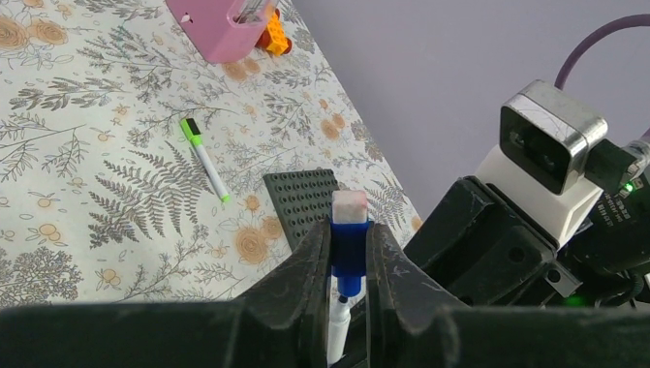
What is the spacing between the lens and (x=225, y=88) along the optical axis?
57.5 centimetres

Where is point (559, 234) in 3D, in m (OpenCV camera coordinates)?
(0.114, 0.025, 0.193)

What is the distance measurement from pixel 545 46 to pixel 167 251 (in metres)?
0.616

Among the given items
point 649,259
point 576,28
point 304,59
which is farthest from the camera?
point 304,59

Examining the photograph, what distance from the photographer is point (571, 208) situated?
0.189 metres

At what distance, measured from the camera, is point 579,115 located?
0.565 ft

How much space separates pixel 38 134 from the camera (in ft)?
1.274

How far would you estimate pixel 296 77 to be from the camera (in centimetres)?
70.1

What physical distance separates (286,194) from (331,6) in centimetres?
45.4

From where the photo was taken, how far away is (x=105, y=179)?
0.409 metres

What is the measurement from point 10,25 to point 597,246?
1.735 ft

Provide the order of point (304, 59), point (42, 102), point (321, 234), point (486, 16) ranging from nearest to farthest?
1. point (321, 234)
2. point (42, 102)
3. point (486, 16)
4. point (304, 59)

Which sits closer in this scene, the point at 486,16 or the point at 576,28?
the point at 576,28

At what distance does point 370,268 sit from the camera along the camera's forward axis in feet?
0.337

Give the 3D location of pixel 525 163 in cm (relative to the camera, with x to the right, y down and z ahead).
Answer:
(10.0, -1.0, 19.8)

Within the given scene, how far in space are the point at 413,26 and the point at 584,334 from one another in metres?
0.780

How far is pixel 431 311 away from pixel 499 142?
0.519 feet

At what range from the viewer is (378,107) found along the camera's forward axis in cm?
81.8

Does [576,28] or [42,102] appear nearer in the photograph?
[42,102]

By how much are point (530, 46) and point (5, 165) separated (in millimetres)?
688

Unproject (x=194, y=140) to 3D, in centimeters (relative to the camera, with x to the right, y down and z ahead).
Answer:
(-14.9, -5.0, 49.3)

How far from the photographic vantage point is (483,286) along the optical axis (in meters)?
0.190

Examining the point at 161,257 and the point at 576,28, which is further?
the point at 576,28
